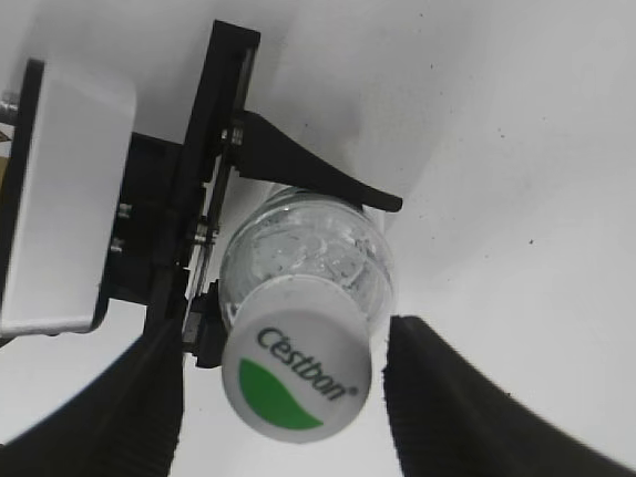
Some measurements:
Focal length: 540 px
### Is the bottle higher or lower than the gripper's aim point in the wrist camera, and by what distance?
Looks like 1.2 centimeters up.

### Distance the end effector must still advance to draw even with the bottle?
Approximately 1.2 centimeters.

